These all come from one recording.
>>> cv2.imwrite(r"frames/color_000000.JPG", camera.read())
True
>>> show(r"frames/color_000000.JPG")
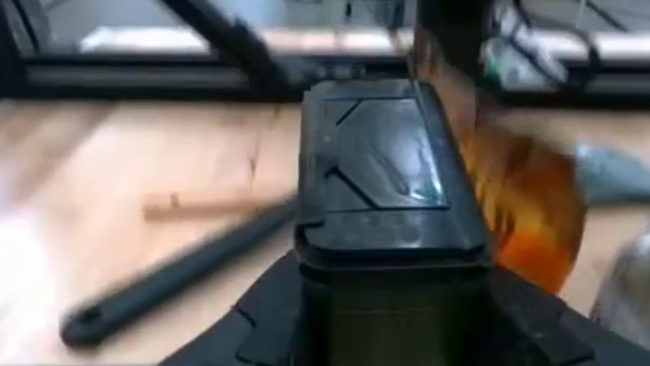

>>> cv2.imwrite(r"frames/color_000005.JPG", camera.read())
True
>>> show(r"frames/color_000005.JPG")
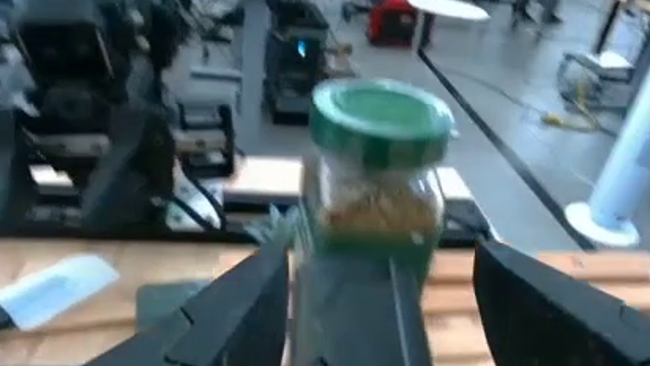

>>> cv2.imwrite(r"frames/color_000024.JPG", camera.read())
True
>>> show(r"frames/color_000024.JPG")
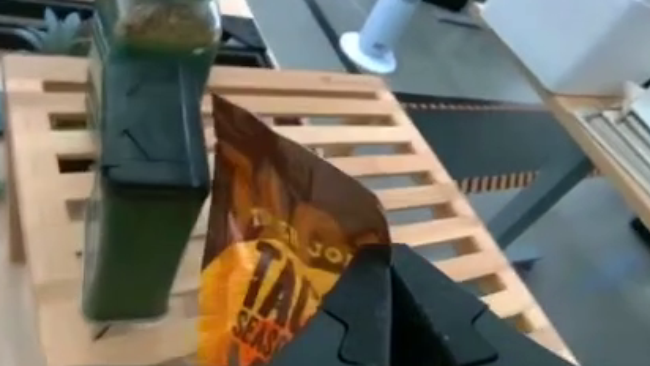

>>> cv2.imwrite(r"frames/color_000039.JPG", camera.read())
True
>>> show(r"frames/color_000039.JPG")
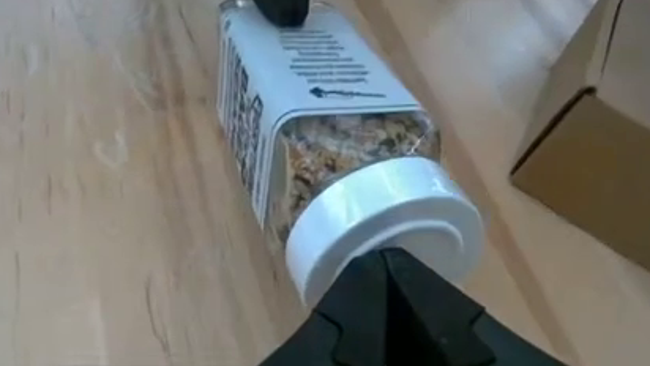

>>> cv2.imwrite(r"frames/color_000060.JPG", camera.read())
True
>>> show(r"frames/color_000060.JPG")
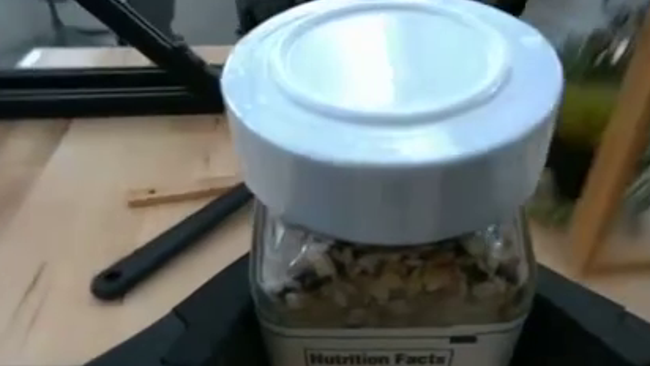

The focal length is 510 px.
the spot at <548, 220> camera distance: 0.358 meters.
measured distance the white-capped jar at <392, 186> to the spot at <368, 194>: 0.003 meters.
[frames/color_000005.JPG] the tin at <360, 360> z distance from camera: 0.101 meters.
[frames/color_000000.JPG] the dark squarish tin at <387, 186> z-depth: 0.090 meters.
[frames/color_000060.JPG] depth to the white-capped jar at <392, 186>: 0.058 meters.
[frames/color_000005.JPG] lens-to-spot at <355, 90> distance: 0.168 meters.
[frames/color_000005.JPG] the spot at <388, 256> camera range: 0.142 meters.
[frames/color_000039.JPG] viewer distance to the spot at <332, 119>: 0.118 meters.
